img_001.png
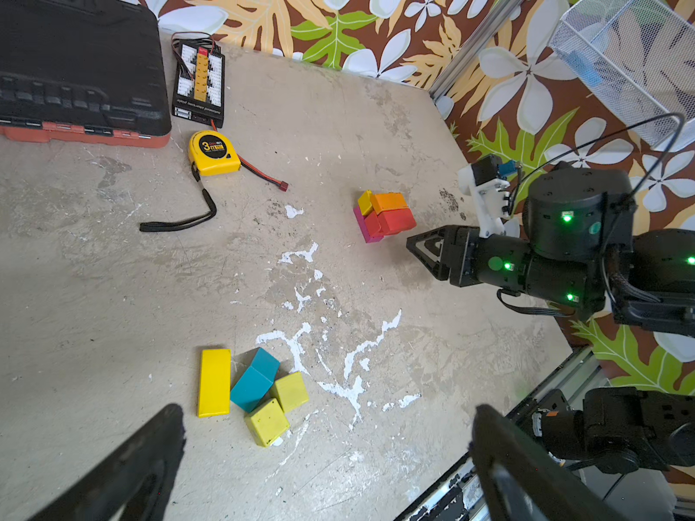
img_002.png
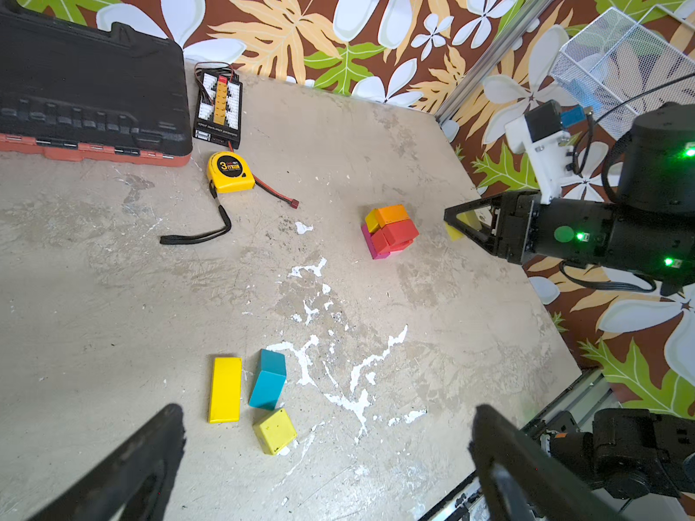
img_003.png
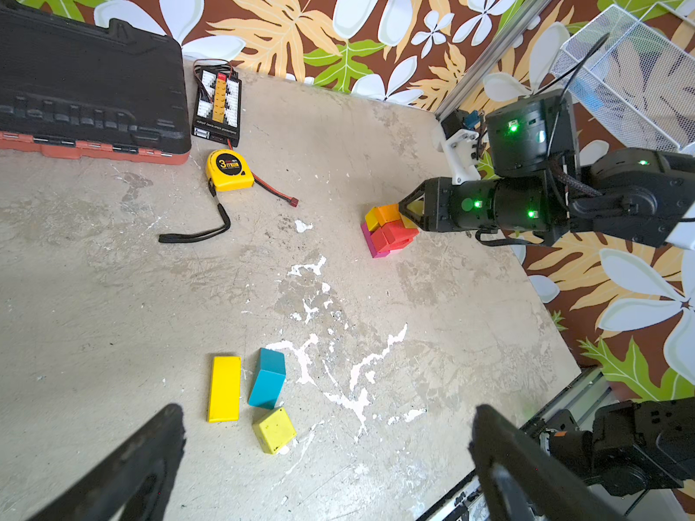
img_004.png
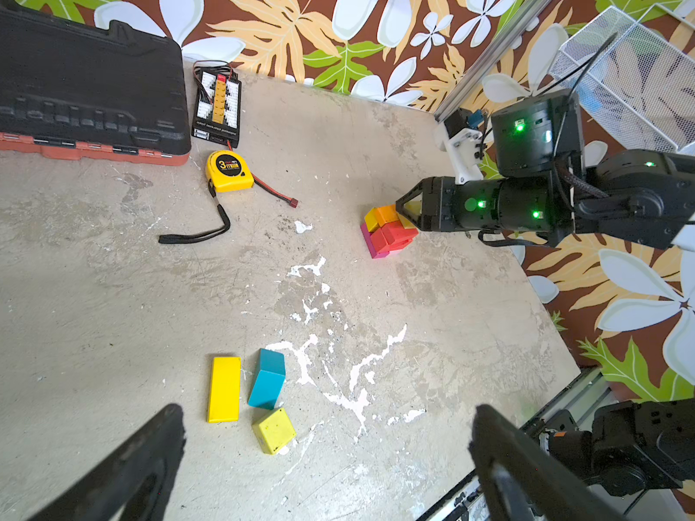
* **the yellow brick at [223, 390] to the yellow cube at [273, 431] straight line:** 0.063m
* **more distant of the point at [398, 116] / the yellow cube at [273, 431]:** the point at [398, 116]
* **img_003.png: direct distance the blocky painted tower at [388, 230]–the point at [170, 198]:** 0.308m
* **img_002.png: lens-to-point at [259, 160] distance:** 0.468m
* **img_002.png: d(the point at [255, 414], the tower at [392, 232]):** 0.297m
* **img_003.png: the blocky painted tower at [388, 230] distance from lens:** 0.458m
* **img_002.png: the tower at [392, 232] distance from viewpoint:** 0.458m
